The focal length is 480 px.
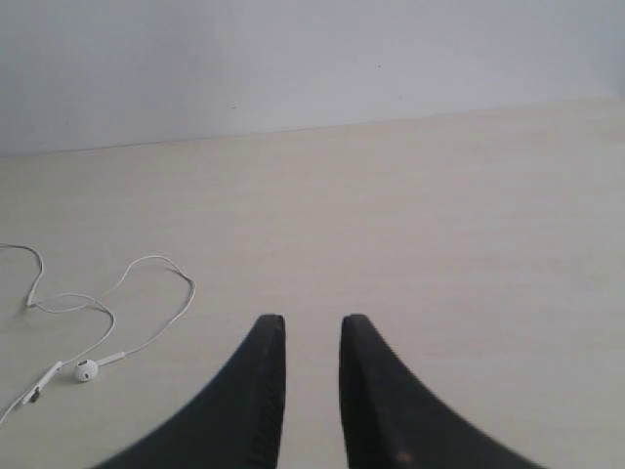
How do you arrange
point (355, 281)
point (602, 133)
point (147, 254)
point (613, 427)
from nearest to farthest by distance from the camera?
point (613, 427), point (355, 281), point (147, 254), point (602, 133)

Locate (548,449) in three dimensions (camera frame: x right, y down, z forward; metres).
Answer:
(0.137, 0.135, 0.280)

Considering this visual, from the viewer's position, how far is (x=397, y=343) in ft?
1.160

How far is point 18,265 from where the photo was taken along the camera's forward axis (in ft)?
1.576

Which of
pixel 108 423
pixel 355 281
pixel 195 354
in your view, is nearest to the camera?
pixel 108 423

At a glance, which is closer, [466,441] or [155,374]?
[466,441]

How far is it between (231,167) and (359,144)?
0.170 meters

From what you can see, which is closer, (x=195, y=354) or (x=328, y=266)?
(x=195, y=354)

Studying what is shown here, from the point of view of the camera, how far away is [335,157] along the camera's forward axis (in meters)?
0.609

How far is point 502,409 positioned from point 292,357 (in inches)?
5.64

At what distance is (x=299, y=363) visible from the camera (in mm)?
348

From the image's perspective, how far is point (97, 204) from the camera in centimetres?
56.7

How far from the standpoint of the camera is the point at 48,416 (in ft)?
1.085

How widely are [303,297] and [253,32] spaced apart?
371 millimetres

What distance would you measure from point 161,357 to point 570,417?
11.01 inches

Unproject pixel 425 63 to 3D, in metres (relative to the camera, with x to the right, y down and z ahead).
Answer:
(0.151, -0.201, 0.639)

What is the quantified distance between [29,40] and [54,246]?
0.290 meters

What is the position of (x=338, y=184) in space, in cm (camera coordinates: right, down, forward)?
(3.2, -3.6, 55.5)

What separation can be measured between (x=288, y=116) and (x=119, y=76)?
0.229m

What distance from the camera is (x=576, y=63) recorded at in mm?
645

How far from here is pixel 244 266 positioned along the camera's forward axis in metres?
0.445

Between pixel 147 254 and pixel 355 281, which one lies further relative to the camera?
pixel 147 254

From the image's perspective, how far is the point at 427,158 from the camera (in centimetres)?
58.3
